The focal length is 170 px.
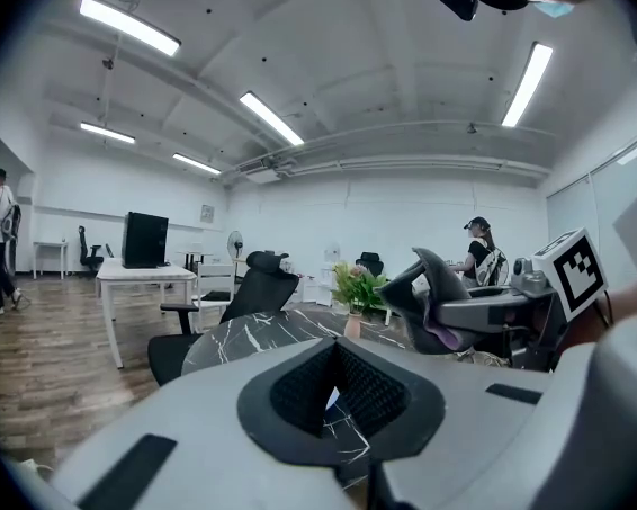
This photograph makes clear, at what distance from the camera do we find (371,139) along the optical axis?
2.899 metres

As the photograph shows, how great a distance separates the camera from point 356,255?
318.8 cm

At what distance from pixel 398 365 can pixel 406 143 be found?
368.2 centimetres

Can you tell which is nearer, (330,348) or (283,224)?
(330,348)

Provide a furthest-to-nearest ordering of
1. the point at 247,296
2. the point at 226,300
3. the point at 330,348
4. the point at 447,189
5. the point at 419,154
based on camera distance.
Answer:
the point at 447,189 → the point at 419,154 → the point at 226,300 → the point at 247,296 → the point at 330,348

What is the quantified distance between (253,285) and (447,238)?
2.986m

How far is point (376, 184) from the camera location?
3104mm

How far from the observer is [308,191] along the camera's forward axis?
12.623 ft

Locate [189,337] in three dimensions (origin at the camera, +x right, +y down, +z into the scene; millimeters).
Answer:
(-793, 499, 849)

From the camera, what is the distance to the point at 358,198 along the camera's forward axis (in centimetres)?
326.4

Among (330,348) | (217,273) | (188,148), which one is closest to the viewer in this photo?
(330,348)

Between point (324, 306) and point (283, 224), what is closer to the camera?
point (324, 306)

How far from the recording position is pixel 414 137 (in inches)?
98.71

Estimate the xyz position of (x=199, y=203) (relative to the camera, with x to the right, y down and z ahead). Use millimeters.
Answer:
(-3595, -1543, 4474)

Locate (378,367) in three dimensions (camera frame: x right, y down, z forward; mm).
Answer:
(27, 52, 66)

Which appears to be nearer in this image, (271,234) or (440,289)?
(440,289)

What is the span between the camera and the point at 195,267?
3.946 meters

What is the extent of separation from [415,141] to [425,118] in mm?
508

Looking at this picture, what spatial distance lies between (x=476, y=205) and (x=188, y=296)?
4191 millimetres

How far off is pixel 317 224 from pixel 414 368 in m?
3.658

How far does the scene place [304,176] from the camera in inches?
155.61

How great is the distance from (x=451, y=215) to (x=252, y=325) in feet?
10.704

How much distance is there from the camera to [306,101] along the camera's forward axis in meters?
2.352
